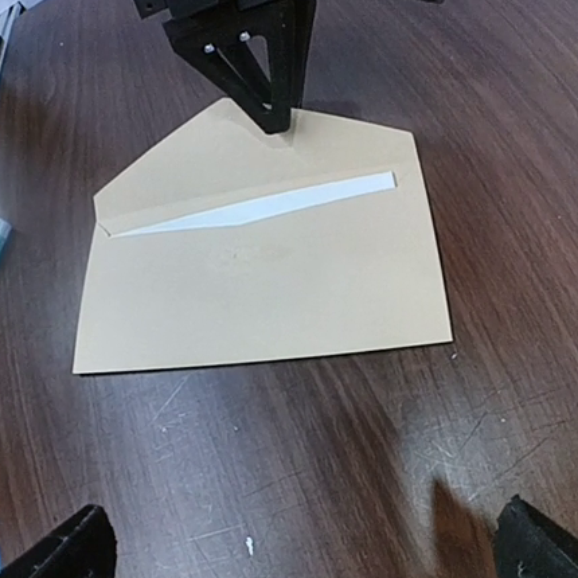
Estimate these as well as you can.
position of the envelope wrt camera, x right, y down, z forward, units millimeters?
(-29, -27, 261)
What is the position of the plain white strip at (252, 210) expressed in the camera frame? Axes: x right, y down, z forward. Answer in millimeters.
(-28, -50, 270)
